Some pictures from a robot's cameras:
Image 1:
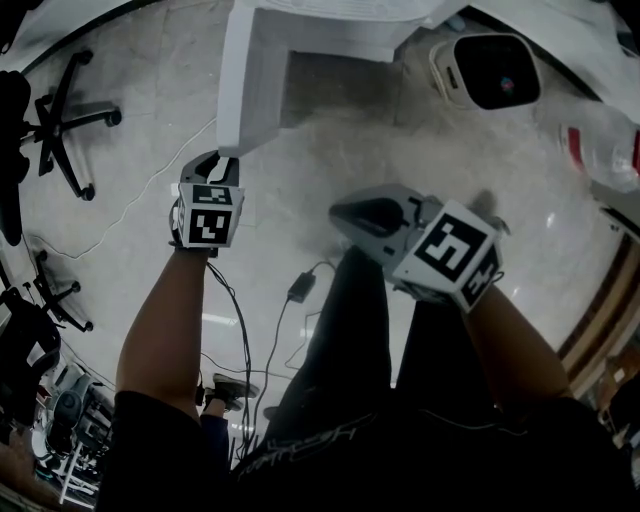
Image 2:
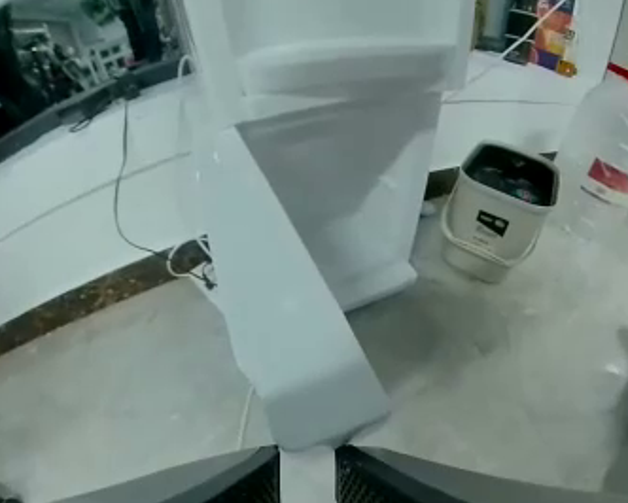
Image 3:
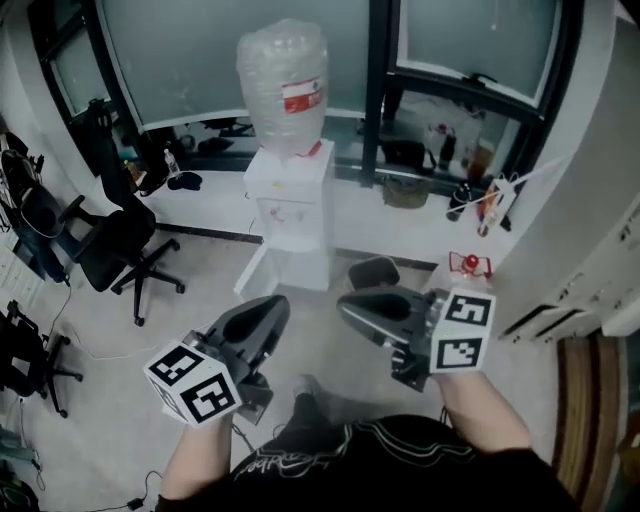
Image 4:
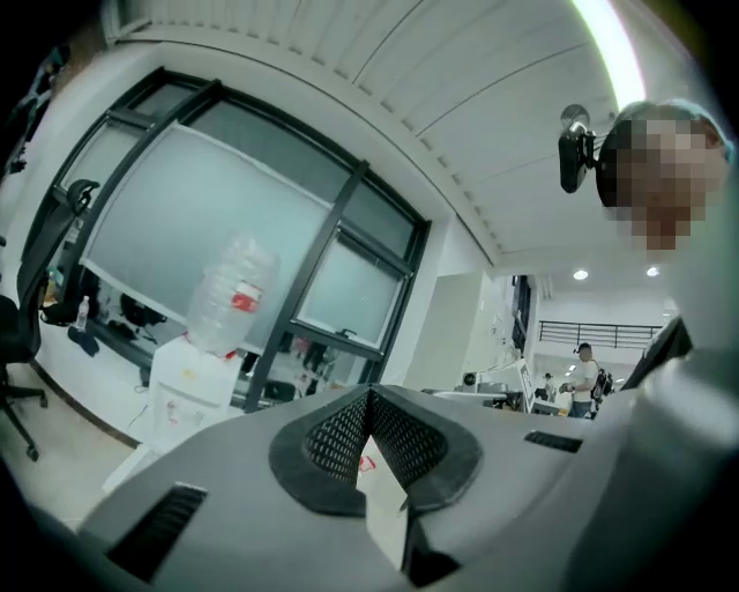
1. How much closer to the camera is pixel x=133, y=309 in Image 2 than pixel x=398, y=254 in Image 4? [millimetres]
1062 mm
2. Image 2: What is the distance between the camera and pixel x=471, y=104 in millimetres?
694 mm
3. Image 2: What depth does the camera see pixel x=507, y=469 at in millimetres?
321 mm
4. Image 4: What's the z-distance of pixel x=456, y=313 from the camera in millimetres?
1109 mm
